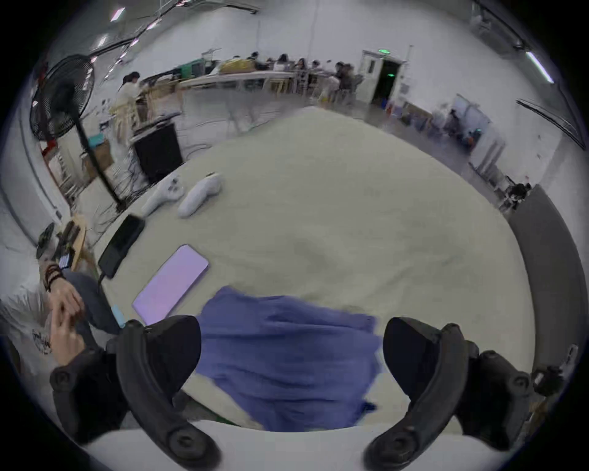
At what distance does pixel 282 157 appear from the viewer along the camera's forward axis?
536mm

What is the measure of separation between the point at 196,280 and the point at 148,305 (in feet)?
0.366

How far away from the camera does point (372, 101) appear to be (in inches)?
195.96

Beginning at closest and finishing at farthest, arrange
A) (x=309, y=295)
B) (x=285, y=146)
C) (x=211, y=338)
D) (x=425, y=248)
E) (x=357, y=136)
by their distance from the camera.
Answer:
1. (x=211, y=338)
2. (x=309, y=295)
3. (x=425, y=248)
4. (x=285, y=146)
5. (x=357, y=136)

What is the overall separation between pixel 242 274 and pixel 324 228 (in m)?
0.196

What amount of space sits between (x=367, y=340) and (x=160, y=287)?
36.3 centimetres

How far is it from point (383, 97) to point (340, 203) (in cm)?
755.9

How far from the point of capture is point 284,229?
14.30 inches

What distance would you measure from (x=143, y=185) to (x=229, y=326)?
4.698 feet

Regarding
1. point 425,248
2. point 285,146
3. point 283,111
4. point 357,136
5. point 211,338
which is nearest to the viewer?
point 211,338

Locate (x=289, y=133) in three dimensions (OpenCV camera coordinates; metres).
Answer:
(-0.021, -0.449, 0.675)

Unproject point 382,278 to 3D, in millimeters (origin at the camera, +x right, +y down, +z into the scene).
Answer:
(178, 85, 320)

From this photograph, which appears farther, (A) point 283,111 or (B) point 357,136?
(A) point 283,111

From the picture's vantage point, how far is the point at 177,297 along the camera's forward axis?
0.245 m

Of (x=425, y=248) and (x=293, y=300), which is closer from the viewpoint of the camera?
(x=293, y=300)

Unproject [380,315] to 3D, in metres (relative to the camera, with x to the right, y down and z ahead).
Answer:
(0.158, 0.145, 0.275)

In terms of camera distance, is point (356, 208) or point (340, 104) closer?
point (356, 208)

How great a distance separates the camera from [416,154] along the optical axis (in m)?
0.813

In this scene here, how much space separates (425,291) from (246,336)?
375mm

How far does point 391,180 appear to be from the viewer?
1.800 feet

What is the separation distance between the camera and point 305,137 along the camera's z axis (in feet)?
2.158

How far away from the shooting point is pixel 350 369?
0.647ft

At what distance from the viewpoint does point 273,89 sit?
4001 millimetres
